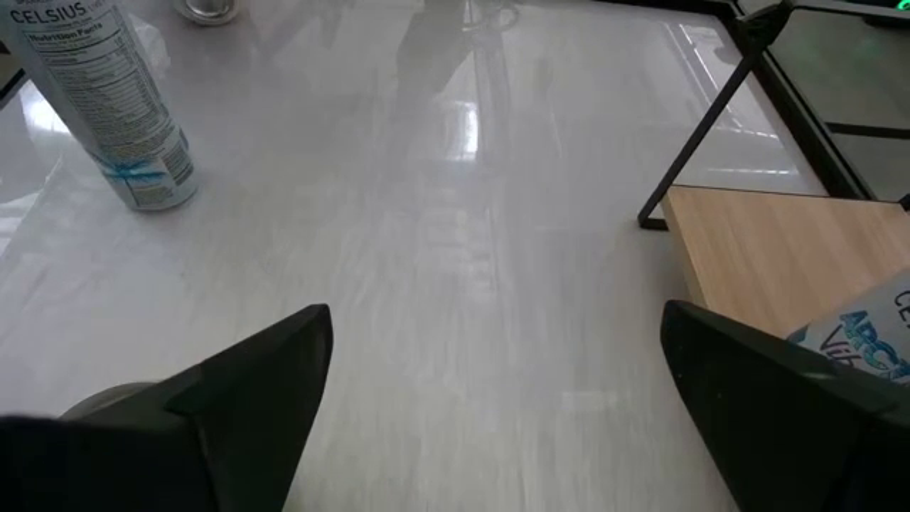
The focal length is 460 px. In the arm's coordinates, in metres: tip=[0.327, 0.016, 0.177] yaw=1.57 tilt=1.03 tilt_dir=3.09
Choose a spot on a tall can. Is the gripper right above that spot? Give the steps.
Tall can: pixel (71, 40)
Where the gripper would land: (442, 494)
Gap right in the image ≈ -0.198 m
Gap up in the image ≈ 0.168 m
Image right, in the arm's axes = (cos(yaw), sin(yaw)) = (cos(1.57), sin(1.57)) = (0.001, 1.000)
Image up, in the arm's axes = (-sin(yaw), cos(yaw)) = (-1.000, 0.001)
Move = gap right × image right + gap up × image up = -0.198 × (0.001, 1.000) + 0.168 × (-1.000, 0.001) = (-0.168, -0.198) m
Goal = tip + move = (0.327, 0.016) + (-0.168, -0.198) = (0.159, -0.182) m
Length of the move = √((-0.168)² + (-0.198)²) = 0.260 m
Lined up (within 0.02 m)? 0.260 ≥ 0.02, so no
